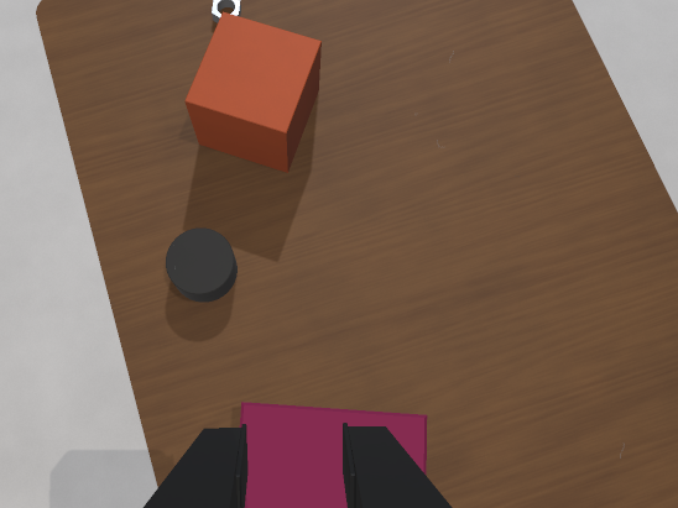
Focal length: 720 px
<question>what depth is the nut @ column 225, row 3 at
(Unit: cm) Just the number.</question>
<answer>42.3</answer>
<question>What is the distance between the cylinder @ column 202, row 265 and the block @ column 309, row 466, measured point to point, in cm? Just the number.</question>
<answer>11.3</answer>
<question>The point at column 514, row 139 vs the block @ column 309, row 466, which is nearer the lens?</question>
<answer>block @ column 309, row 466</answer>
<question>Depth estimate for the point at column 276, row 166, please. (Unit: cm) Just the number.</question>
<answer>39.7</answer>
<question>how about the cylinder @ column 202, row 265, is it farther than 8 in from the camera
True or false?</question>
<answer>true</answer>
